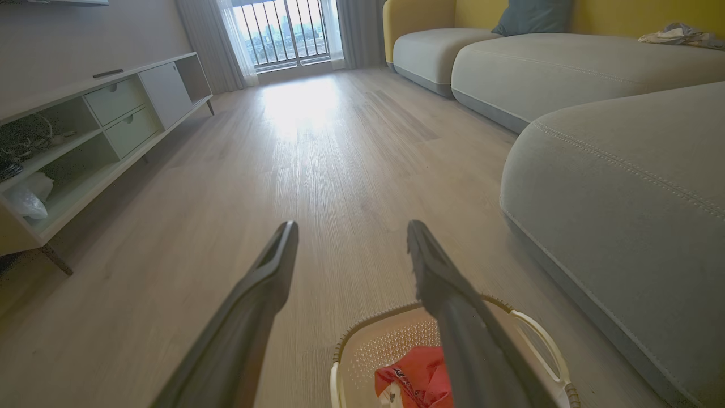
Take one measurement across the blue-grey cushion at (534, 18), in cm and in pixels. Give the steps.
Real size ≈ 36.3 cm
Opposite edges: (500, 18), (568, 18)
Size in the image = 568 - 500 = 68 px
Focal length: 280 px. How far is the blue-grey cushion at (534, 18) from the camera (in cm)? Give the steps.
Depth = focal length × real size / size in the image = 280 × 36.3 / 68 = 149.5 cm
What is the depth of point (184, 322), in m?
0.669
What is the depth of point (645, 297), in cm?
36.3
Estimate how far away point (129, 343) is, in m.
0.638
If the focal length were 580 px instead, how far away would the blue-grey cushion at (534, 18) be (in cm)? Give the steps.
Depth = focal length × real size / size in the image = 580 × 36.3 / 68 = 309.6 cm
